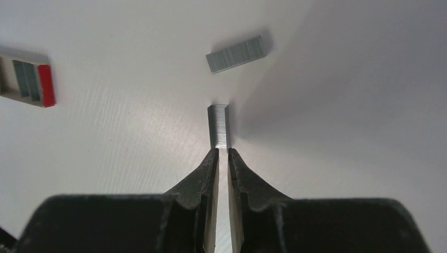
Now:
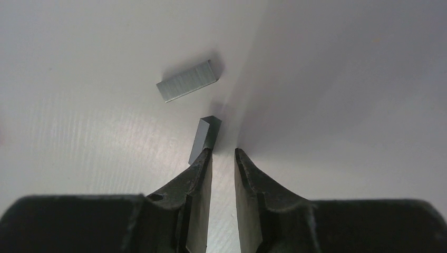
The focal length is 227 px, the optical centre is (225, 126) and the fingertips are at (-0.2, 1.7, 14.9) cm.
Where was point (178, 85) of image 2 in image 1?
[227, 58]
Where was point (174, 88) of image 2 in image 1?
[222, 61]
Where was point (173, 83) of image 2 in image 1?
[222, 55]
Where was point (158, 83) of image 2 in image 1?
[208, 54]
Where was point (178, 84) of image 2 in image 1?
[227, 56]
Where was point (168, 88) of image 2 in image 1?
[216, 60]
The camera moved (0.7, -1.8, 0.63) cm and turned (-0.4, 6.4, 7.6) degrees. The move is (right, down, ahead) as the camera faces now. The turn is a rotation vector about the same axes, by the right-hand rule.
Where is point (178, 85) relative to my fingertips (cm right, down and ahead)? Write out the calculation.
In image 1: (227, 58)
Lens distortion: small
Corrected for the turn = (227, 58) rotated by (0.4, -6.4, -7.6) degrees = (192, 58)
Shift in y = 58 - 85 = -27 px
Pixels from centre = 58 - 126 = -68 px
Depth = (focal length * move down - pixels from centre * move ahead) / shift = (227 * (-1.8) - (-68) * 0.63) / (-27) = (-408.6 - (-42.84)) / (-27) = -365.76 / (-27) = 13.5 cm
Right of the camera = (x - centre x) * depth / focal length = (178 - 225) * 13.5 / 227 = -2.8 cm
Down from the camera = (y - centre y) * depth / focal length = (85 - 126) * 13.5 / 227 = -2.4 cm
From the fingertips = (right, down, depth) - fingertips = (-2.8, -2.4, 13.5) - (-0.2, 1.7, 14.9) = (-2.6, -4.1, -1.4) cm
If I closed now, would that point be between the fingertips? no
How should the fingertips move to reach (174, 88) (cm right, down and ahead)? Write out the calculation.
In image 1: (222, 61)
Lens distortion: small
Corrected for the turn = (222, 61) rotated by (0.4, -6.4, -7.6) degrees = (188, 61)
Shift in y = 61 - 88 = -27 px
Pixels from centre = 61 - 126 = -65 px
Depth = (focal length * move down - pixels from centre * move ahead) / shift = (227 * (-1.8) - (-65) * 0.63) / (-27) = (-408.6 - (-40.95)) / (-27) = -367.65 / (-27) = 13.6 cm
Right of the camera = (x - centre x) * depth / focal length = (174 - 225) * 13.6 / 227 = -3.1 cm
Down from the camera = (y - centre y) * depth / focal length = (88 - 126) * 13.6 / 227 = -2.3 cm
From the fingertips = (right, down, depth) - fingertips = (-3.1, -2.3, 13.6) - (-0.2, 1.7, 14.9) = (-2.9, -4.0, -1.3) cm
If I closed now, would that point be between the fingertips? no
